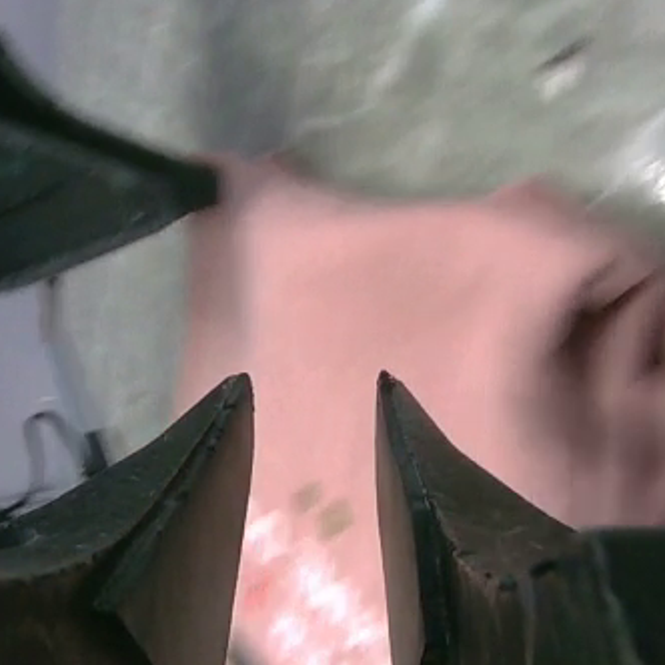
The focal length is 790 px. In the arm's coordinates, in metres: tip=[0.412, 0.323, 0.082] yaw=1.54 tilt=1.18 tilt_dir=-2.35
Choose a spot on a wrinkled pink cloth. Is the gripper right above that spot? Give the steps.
Wrinkled pink cloth: pixel (567, 355)
Spot straight below the gripper: (480, 365)
Offset right in the image ~ 0.019 m
Offset up in the image ~ 0.006 m
Image right, in the arm's axes = (cos(yaw), sin(yaw)) = (cos(1.54), sin(1.54)) = (0.031, 1.000)
Image up, in the arm's axes = (-sin(yaw), cos(yaw)) = (-1.000, 0.031)
Move = offset right * image right + offset up * image up = 0.019 * (0.031, 1.000) + 0.006 * (-1.000, 0.031) = (-0.005, 0.019) m
Goal = tip + move = (0.412, 0.323) + (-0.005, 0.019) = (0.407, 0.342) m
Length of the move = sqrt((-0.005)**2 + 0.019**2) = 0.01965 m
Lined up (within 0.02 m)? 0.01965 < 0.02, so yes
